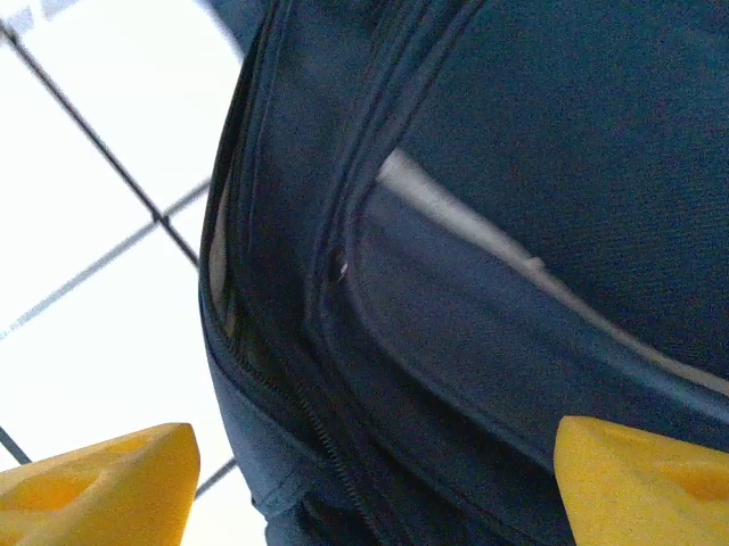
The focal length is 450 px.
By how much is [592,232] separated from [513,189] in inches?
1.24

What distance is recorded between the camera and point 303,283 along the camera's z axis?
0.160 metres

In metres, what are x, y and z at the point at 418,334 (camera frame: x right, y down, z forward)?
(0.019, 0.019, 0.153)

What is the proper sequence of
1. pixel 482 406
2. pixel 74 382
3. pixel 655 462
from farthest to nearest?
1. pixel 74 382
2. pixel 482 406
3. pixel 655 462

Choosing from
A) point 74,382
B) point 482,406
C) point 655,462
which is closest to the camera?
point 655,462

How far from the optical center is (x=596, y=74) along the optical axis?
0.160 m

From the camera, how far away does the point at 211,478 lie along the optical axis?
18.7cm

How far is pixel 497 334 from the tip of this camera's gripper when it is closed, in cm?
7.4

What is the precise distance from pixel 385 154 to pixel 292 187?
0.036 meters

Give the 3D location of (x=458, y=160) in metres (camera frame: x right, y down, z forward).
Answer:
(0.033, -0.041, 0.159)

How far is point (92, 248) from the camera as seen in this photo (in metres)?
0.185

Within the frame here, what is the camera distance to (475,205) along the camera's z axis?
0.520 ft

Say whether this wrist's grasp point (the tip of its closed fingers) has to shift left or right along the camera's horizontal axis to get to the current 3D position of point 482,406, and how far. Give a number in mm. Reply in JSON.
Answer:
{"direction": "right", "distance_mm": 38}

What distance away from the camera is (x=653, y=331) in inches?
6.03

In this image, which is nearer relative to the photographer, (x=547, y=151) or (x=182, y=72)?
(x=547, y=151)

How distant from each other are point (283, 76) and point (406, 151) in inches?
2.22

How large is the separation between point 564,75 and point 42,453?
0.247m

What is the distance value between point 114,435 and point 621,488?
18.4cm

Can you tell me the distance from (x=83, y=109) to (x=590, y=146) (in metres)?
0.203

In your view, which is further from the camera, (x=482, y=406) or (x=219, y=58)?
(x=219, y=58)

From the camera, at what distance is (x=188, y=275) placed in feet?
0.626

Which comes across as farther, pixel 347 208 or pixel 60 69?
pixel 60 69

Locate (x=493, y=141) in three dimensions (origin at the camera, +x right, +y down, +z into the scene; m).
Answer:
(0.046, -0.049, 0.160)

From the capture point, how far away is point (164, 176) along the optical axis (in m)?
0.192

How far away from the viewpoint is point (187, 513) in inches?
3.55

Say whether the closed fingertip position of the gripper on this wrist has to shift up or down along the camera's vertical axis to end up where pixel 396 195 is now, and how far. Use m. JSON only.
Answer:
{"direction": "up", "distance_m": 0.063}

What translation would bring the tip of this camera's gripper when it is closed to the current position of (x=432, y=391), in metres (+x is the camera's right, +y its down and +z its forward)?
(0.021, 0.004, 0.059)
